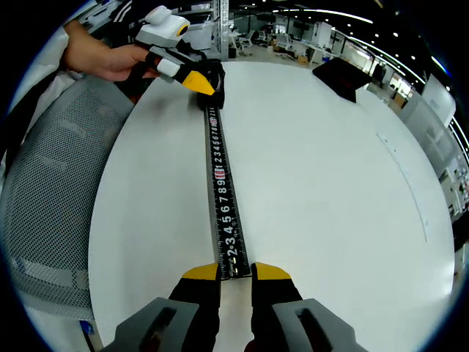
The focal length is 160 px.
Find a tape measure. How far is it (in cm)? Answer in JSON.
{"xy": [233, 262], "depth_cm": 10.9}
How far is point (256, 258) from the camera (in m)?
0.13
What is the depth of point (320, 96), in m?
0.31
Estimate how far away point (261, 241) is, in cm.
13.6
